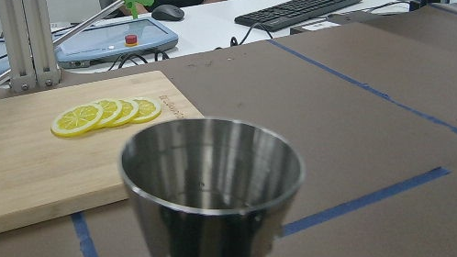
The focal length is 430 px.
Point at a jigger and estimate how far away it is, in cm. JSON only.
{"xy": [211, 184], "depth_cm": 14.2}
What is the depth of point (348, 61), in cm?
65.1
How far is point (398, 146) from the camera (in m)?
0.433
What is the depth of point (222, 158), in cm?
13.8
